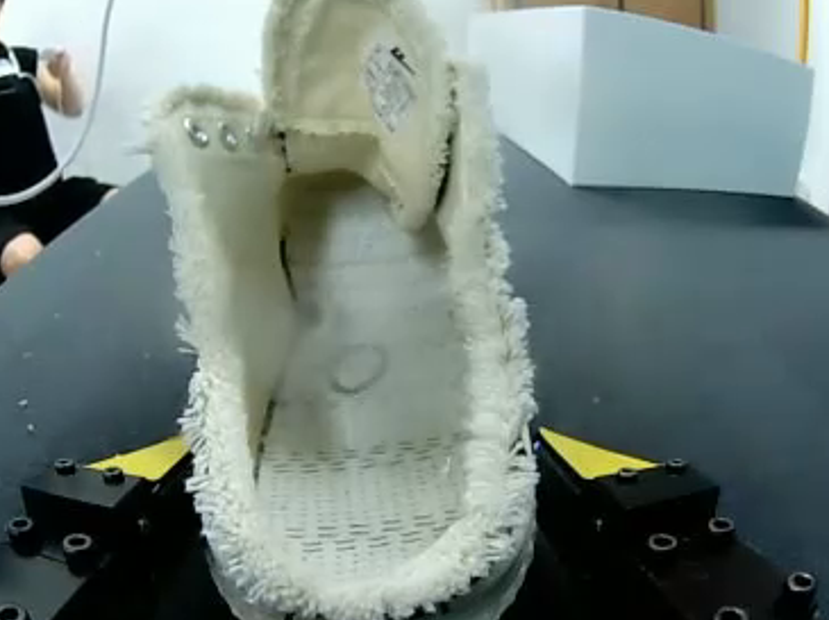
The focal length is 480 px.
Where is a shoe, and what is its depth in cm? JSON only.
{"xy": [359, 412], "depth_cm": 13.0}
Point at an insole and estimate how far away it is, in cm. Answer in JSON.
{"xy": [359, 480], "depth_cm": 11.0}
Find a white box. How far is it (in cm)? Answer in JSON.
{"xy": [616, 96], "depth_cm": 32.0}
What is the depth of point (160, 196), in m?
0.357
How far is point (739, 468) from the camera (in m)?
0.110
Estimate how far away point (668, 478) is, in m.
0.070
